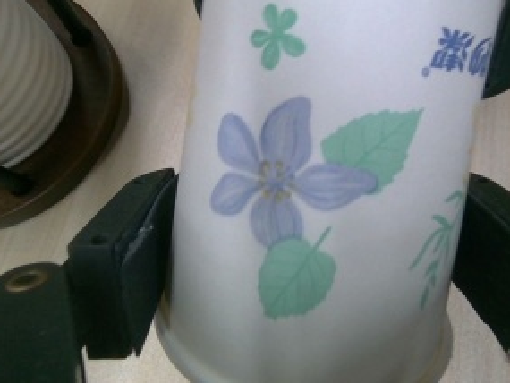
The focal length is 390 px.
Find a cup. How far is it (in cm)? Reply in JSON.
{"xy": [346, 42], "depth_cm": 4.9}
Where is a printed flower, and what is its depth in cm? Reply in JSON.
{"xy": [328, 185], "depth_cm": 5.3}
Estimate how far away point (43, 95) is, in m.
0.14
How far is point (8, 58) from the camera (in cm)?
11.7
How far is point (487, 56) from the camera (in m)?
0.06
